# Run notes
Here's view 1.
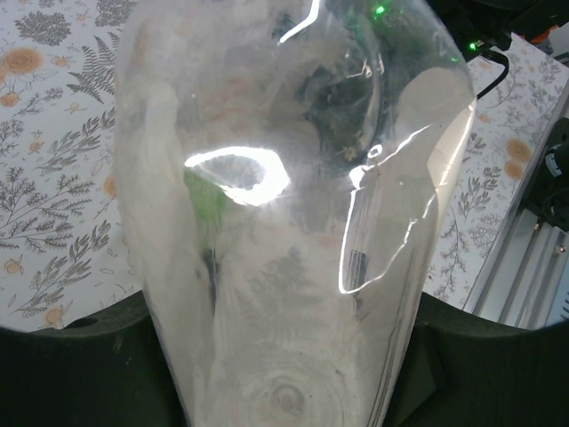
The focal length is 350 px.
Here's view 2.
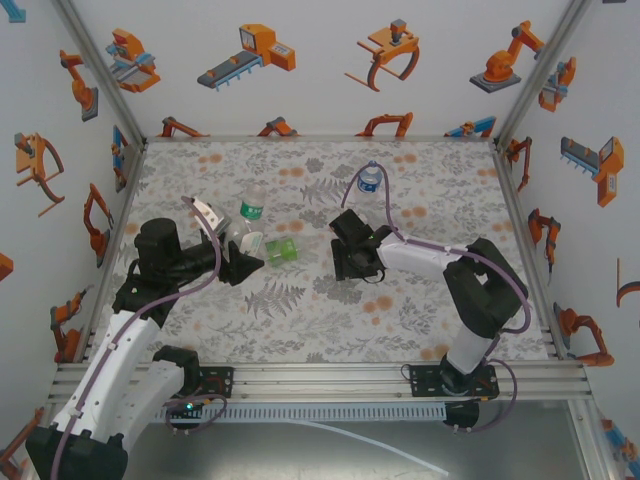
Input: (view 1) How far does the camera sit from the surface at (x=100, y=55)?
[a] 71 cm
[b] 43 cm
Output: [b] 43 cm
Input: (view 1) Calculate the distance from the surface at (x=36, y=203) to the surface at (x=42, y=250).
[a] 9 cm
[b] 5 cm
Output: [b] 5 cm
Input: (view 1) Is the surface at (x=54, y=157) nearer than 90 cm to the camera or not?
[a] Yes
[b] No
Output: [a] Yes
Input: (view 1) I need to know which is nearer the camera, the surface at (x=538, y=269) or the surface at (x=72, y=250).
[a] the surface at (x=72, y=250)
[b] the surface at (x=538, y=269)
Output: [a] the surface at (x=72, y=250)
